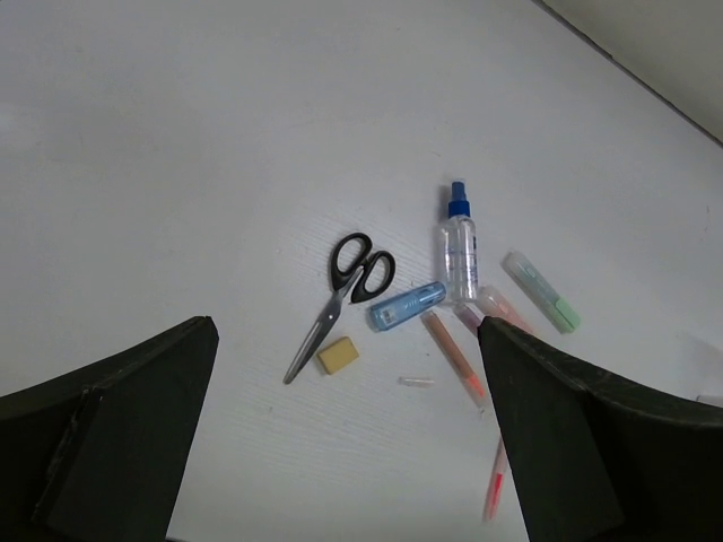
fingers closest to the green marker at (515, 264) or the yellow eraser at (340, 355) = the yellow eraser
